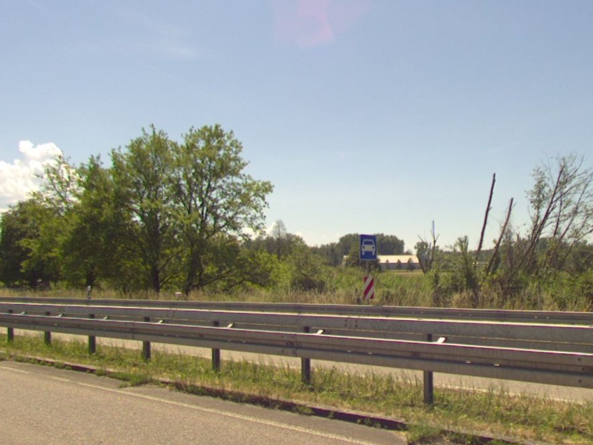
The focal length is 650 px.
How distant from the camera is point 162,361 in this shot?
11605mm

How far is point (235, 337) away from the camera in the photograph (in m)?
9.17

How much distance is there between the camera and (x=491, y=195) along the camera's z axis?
2980 centimetres

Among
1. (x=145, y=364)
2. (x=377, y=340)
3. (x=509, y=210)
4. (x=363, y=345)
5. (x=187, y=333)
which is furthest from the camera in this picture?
(x=509, y=210)

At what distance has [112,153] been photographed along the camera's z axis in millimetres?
45487

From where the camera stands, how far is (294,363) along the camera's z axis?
387 inches

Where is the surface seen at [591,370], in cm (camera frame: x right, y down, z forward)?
(266, 129, 552)

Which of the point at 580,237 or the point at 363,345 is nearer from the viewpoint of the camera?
the point at 363,345

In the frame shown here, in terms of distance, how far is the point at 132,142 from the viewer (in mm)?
46572

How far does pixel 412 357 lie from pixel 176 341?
446cm

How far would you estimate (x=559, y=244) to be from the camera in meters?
29.1

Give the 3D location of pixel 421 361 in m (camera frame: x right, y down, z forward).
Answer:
(1.35, 1.44, 6.76)

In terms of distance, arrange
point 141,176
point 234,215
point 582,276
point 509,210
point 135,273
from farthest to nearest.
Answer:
point 234,215
point 135,273
point 141,176
point 509,210
point 582,276

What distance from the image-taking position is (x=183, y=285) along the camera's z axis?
46.3 meters

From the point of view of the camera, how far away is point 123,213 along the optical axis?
49.9m

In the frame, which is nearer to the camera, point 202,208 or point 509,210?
point 509,210

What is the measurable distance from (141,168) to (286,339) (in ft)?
128

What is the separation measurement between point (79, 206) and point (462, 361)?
52818 mm

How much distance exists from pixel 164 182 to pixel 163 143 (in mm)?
7755

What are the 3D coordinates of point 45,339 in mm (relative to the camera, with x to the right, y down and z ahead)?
(-5976, 2764, 15947)

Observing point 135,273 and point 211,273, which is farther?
point 211,273

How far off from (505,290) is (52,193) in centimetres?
4212

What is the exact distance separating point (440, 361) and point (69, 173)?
54668mm
